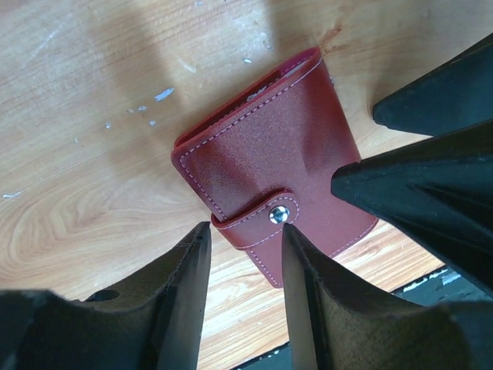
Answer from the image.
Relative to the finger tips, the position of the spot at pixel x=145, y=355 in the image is lower.
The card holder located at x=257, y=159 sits 3.0 cm from the gripper's fingertips.
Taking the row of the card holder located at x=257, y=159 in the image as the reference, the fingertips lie below it.
